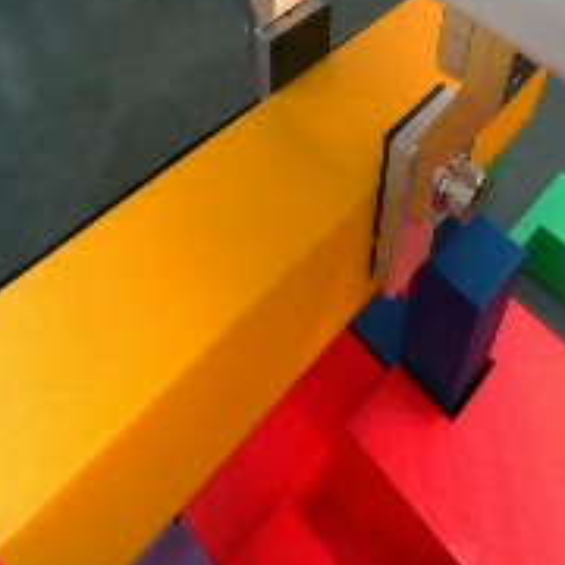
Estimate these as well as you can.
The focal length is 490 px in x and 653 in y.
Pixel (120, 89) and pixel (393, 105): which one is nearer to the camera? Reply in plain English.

Pixel (393, 105) is nearer.

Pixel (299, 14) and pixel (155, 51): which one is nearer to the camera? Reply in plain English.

Pixel (299, 14) is nearer.

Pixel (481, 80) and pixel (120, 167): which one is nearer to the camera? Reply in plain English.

Pixel (481, 80) is nearer.

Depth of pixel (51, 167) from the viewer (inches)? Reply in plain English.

13.3 inches, roughly.

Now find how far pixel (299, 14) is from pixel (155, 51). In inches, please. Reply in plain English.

I get 10.5 inches.

